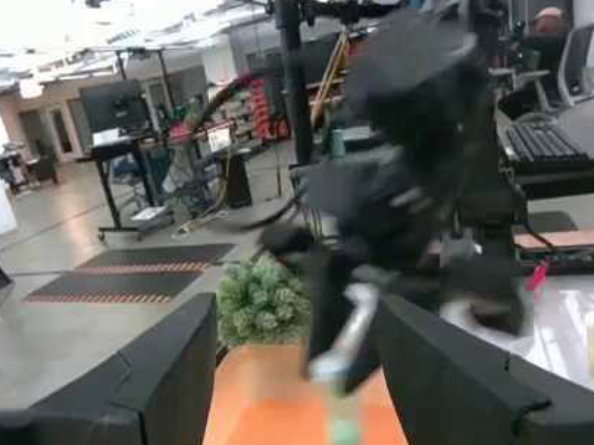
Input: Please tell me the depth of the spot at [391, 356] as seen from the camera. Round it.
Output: 10 centimetres.
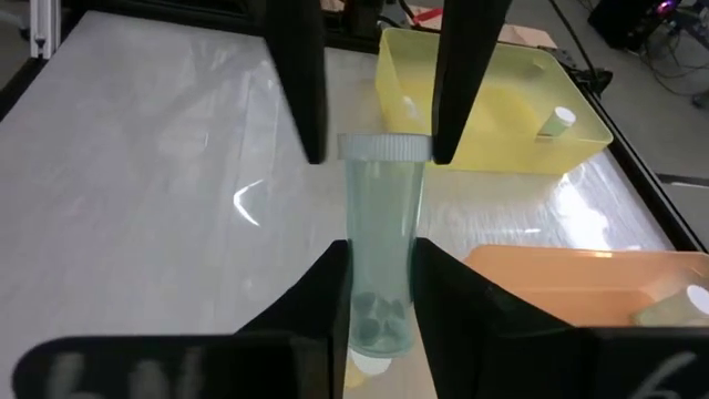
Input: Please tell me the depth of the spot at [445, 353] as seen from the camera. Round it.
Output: 8 centimetres.
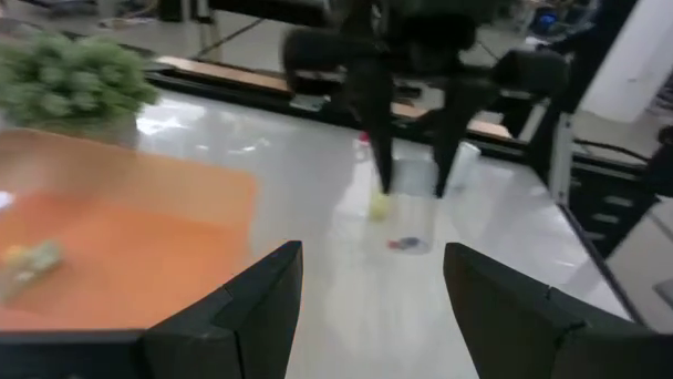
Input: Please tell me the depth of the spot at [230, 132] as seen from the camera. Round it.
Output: 56 centimetres.
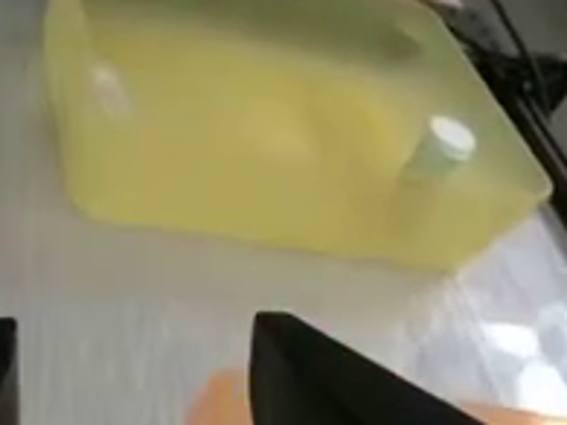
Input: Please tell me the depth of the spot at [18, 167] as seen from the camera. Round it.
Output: 47 centimetres.
